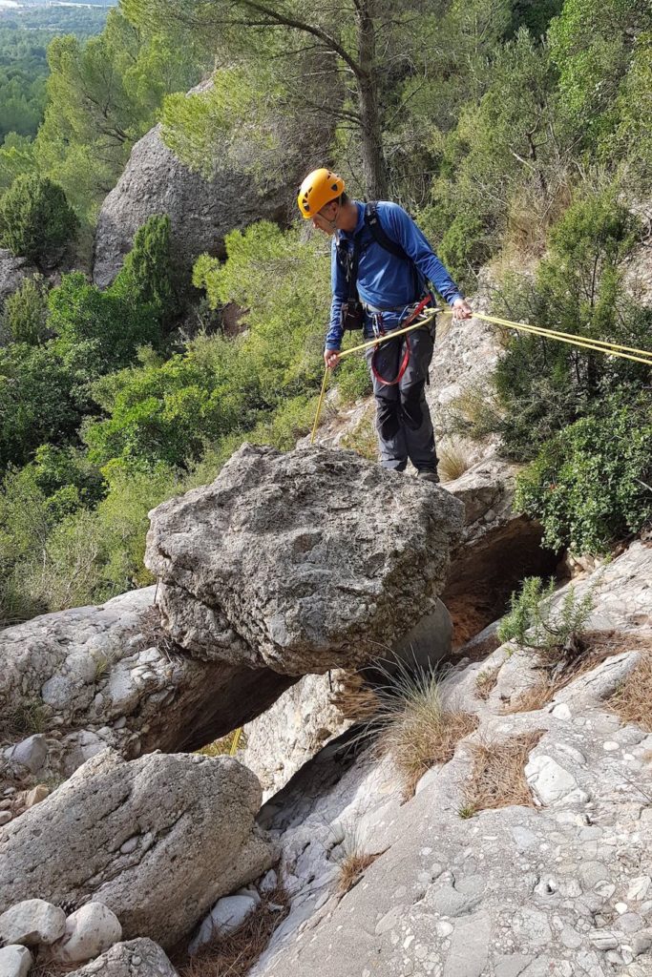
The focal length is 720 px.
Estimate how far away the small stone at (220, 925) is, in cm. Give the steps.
Endpoints: (249, 890), (194, 954)
Actual size ~ 36.3 cm
Size in the image = sqrt((249 - 194)**2 + (954 - 890)**2) = 84 px
Distance from the camera = focal length * actual size / size in the image = 720 * 36.3 / 84 = 311.1 cm
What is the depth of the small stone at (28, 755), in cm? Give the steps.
Endpoints: (4, 753), (47, 753)
Actual size ~ 21.5 cm
Size in the image = 47 - 4 = 43 px
Distance from the camera = focal length * actual size / size in the image = 720 * 21.5 / 43 = 360.0 cm
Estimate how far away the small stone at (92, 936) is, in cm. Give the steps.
Endpoints: (53, 958), (115, 915)
Actual size ~ 28.1 cm
Size in the image = sqrt((115 - 53)**2 + (958 - 915)**2) = 75 px
Distance from the camera = focal length * actual size / size in the image = 720 * 28.1 / 75 = 269.8 cm
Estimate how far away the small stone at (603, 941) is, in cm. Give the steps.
Endpoints: (589, 940), (618, 940)
Actual size ~ 8.8 cm
Size in the image = 618 - 589 = 29 px
Distance from the camera = focal length * actual size / size in the image = 720 * 8.8 / 29 = 218.5 cm
